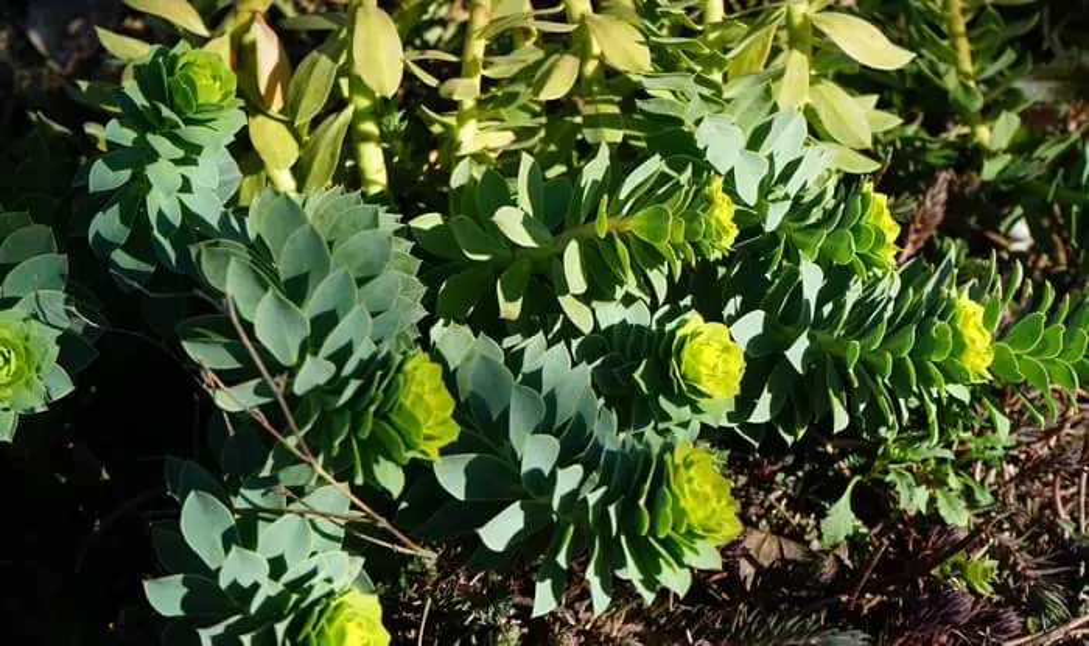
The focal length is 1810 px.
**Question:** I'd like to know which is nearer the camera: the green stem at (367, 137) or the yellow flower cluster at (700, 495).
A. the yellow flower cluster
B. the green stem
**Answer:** A.

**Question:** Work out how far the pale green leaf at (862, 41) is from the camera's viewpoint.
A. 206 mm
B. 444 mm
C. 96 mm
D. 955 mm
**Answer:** D.

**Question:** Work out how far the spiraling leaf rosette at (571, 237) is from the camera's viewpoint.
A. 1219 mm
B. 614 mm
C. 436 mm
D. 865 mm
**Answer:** D.

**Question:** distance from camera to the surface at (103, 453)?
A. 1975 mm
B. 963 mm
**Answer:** B.

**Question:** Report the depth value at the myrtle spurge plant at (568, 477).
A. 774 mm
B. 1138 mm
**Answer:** A.

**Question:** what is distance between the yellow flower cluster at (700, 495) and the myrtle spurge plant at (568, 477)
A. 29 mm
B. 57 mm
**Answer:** B.

